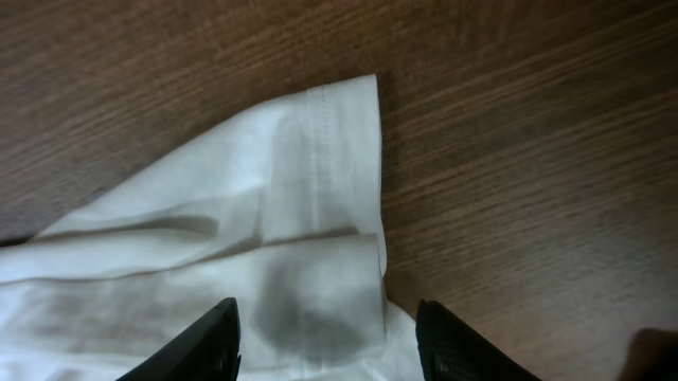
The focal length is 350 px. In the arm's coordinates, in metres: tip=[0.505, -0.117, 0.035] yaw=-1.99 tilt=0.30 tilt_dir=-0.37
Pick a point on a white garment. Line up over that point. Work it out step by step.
White garment: pixel (244, 221)
Spot straight below the gripper: (337, 261)
Gap right in the image ≈ -0.035 m
Gap up in the image ≈ 0.019 m
Image right, in the arm's axes = (cos(yaw), sin(yaw)) = (cos(-1.99), sin(-1.99)) = (-0.407, -0.913)
Image up, in the arm's axes = (-sin(yaw), cos(yaw)) = (0.913, -0.407)
Move = gap right * image right + gap up * image up = -0.035 * (-0.407, -0.913) + 0.019 * (0.913, -0.407) = (0.032, 0.024) m
Target = tip + move = (0.505, -0.117) + (0.032, 0.024) = (0.537, -0.093) m
Length of the move = sqrt(0.032^2 + 0.024^2) = 0.040 m
Lined up before the move (within 0.02 m)? 0.040 >= 0.02, so no
